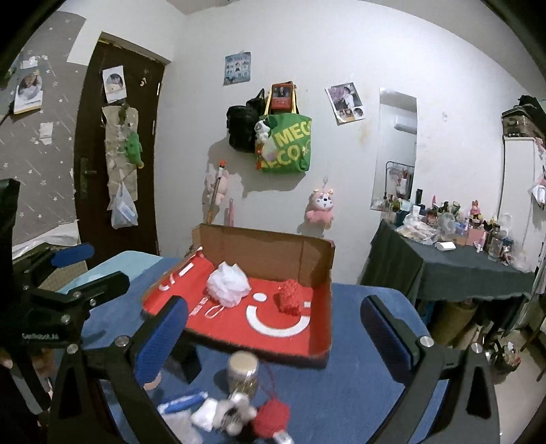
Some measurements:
The photo places pixel column 289, row 136 at a depth of 110.2 centimeters.
Pixel column 171, row 270 is at a depth of 43.1 centimeters.
The depth at pixel column 426, row 167 is 110.8 centimeters.
Pixel column 318, row 292 is at a depth of 49.3 centimeters.
Straight-line distance, pixel column 383, row 99 to pixel column 250, row 234: 131.0 centimeters.
Pixel column 319, row 328 appears at a camera distance of 37.2 centimeters.
Pixel column 383, row 99 sits 102.9 centimeters from the camera.
The estimated depth of pixel column 250, row 234 from the camera is 51.9 centimeters.
